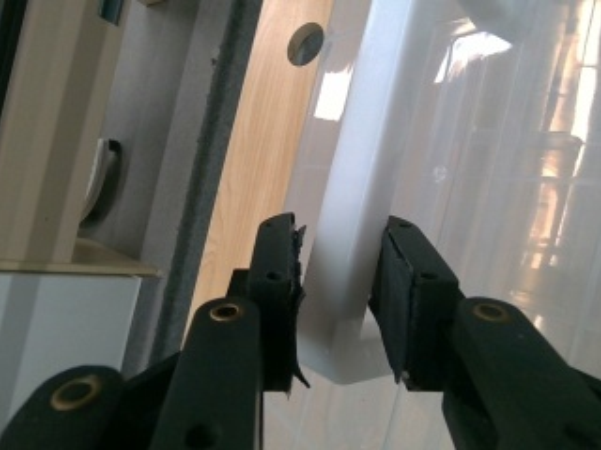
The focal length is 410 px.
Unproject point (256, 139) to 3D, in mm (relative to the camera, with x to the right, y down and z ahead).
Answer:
(-52, -100, 476)

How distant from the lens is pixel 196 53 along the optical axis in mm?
1595

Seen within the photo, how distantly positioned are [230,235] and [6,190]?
40.01 inches

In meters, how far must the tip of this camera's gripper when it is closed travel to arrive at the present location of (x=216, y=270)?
0.387

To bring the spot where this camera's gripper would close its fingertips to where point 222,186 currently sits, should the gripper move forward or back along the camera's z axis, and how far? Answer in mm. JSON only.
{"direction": "forward", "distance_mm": 384}

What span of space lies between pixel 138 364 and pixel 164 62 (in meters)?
1.243

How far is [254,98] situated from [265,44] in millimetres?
67

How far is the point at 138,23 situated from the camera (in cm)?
189.4

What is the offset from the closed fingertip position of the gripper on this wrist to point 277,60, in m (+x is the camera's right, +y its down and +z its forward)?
(-0.035, -0.198, 0.358)

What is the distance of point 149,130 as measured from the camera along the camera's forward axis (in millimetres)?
1724

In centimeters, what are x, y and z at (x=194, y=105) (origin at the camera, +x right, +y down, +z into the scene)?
(-40.9, -45.9, 155.9)

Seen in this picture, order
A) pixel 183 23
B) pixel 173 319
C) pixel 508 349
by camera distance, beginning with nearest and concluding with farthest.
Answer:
pixel 508 349, pixel 173 319, pixel 183 23

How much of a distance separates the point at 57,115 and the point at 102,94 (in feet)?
0.521

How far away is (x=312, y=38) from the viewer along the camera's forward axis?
446mm

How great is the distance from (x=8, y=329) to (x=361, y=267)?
4.654ft

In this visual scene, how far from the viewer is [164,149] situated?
1.640 meters

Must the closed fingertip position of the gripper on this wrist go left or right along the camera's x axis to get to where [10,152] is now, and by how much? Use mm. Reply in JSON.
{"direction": "left", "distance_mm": 832}

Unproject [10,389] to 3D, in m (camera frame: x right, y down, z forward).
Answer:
(-0.876, 0.496, 1.206)

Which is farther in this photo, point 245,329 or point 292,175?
point 292,175

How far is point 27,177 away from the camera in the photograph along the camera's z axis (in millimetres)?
1178

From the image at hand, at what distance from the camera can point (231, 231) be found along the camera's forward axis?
0.478 m

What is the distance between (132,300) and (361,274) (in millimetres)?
1542

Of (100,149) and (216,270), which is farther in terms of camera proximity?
(100,149)

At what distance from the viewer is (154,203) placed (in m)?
1.632

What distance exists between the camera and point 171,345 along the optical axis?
4.778 feet

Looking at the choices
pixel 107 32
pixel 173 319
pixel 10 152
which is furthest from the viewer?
pixel 173 319

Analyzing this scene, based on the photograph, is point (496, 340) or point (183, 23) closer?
point (496, 340)
